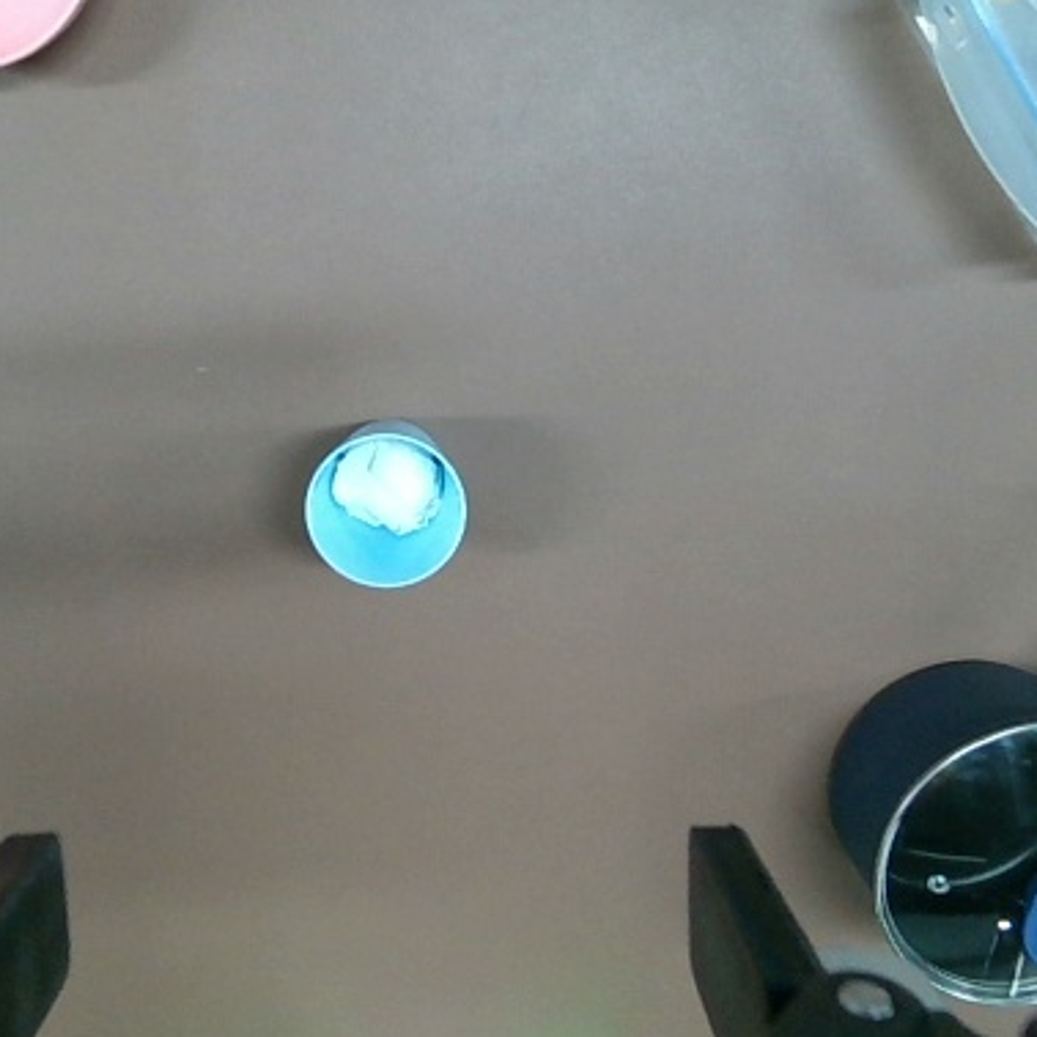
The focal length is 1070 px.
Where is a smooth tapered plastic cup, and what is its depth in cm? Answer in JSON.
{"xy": [379, 555], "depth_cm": 55.4}
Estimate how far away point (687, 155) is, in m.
0.549
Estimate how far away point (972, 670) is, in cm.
61.0
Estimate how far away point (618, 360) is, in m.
0.574
